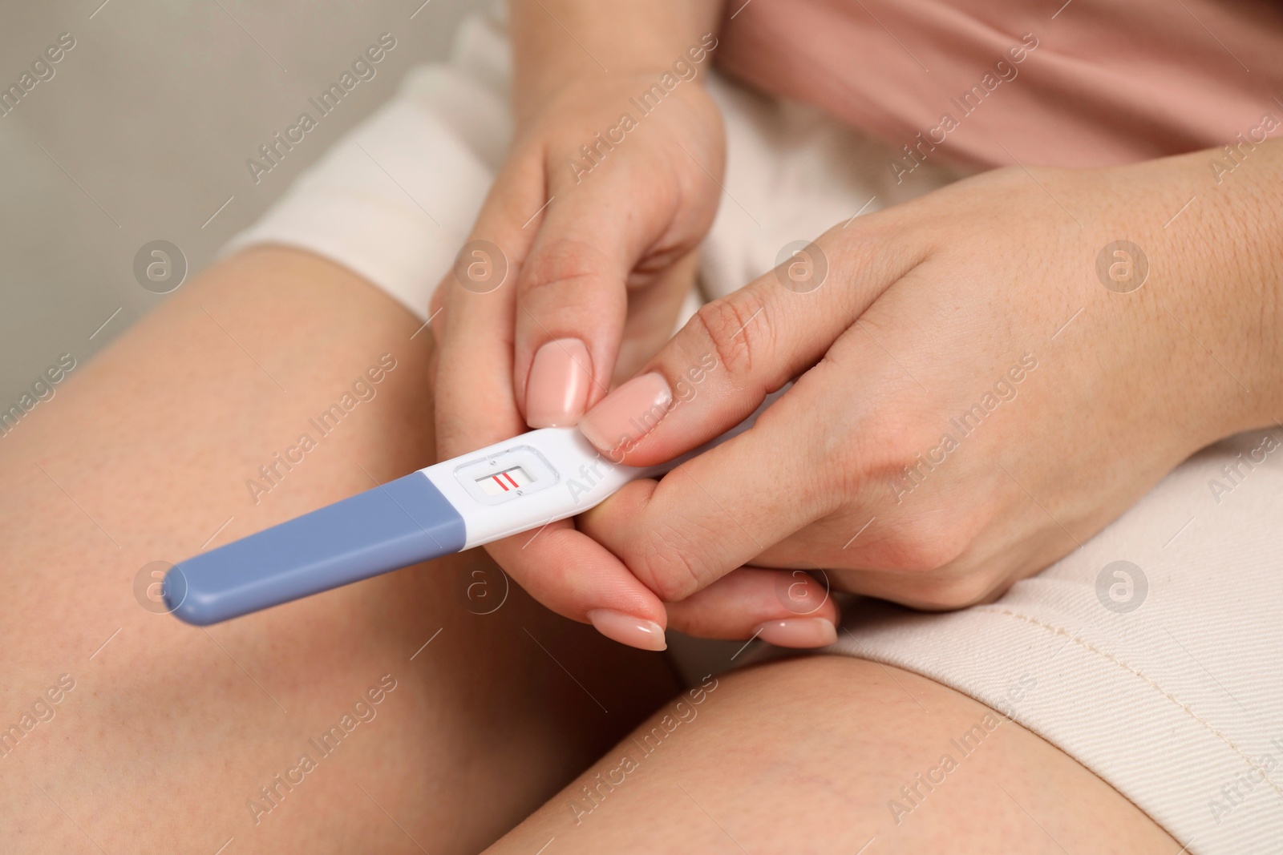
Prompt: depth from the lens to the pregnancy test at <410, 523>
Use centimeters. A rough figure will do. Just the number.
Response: 22

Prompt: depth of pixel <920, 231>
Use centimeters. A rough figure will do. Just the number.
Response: 25

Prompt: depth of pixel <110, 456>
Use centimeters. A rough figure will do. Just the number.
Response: 28

